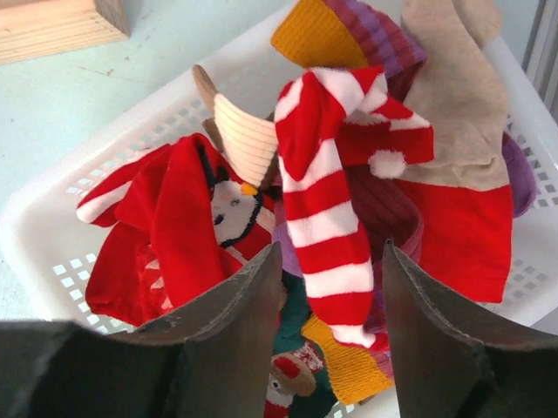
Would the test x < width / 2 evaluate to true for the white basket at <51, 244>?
yes
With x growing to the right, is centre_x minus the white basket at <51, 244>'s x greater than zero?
yes
